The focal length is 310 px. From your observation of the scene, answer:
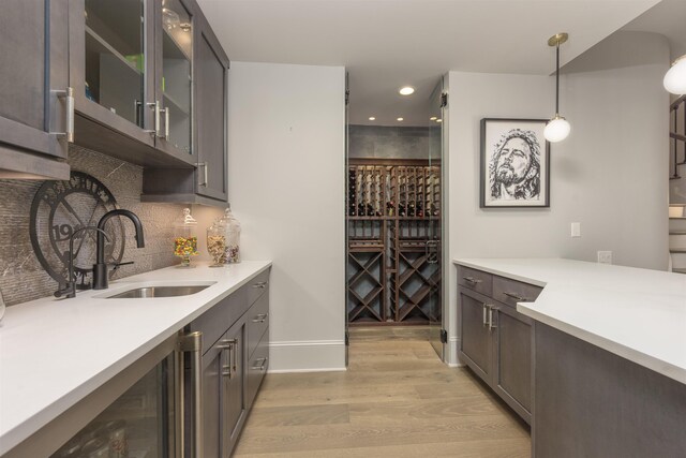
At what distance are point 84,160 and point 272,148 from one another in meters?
1.27

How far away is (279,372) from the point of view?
93.3 inches

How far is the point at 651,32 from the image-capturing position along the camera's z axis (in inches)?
97.0

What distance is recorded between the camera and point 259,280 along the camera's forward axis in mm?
2027

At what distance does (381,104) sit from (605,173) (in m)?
2.06

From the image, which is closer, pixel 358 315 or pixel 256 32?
pixel 256 32

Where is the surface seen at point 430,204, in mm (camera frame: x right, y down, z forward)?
(978, -276, 3441)

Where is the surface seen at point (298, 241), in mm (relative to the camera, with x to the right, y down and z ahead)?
(-352, 102, 2430)

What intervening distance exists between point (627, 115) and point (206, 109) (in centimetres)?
323

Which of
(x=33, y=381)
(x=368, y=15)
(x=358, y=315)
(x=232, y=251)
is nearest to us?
(x=33, y=381)

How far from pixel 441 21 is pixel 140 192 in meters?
2.04

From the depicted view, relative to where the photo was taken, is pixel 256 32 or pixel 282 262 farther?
pixel 282 262

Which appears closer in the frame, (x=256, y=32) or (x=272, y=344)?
(x=256, y=32)

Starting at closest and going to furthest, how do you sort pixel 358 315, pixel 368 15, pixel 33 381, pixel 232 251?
pixel 33 381 < pixel 368 15 < pixel 232 251 < pixel 358 315

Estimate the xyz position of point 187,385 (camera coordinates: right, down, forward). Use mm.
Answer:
(-469, 471, 925)

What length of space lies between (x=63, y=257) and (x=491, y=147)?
2736 millimetres

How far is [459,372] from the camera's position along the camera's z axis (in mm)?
2371

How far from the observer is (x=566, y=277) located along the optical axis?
1531 millimetres

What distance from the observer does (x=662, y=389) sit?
626 millimetres

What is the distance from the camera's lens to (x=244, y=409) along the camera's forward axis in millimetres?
1598

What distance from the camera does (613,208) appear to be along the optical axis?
2527mm

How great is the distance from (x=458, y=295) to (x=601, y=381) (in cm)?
174

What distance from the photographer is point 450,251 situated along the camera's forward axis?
250 centimetres
